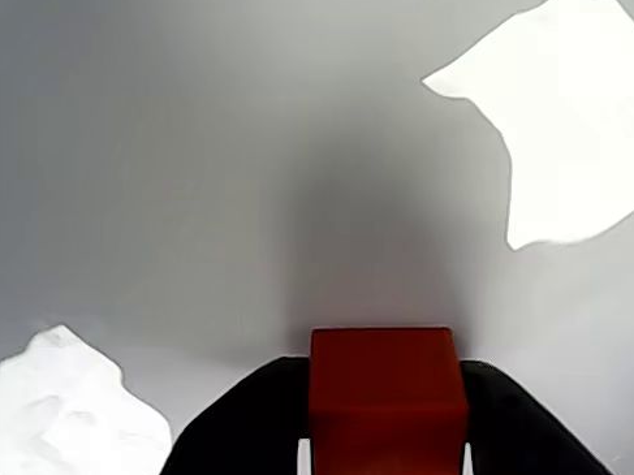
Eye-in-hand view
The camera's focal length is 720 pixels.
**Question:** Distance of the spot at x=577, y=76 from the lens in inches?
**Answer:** 4.1 in

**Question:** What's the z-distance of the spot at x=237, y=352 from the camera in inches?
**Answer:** 4.6 in

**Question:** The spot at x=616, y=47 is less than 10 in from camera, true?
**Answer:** yes

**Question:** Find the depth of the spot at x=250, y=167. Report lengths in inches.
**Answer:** 4.2 in

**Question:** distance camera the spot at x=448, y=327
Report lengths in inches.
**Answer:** 4.6 in

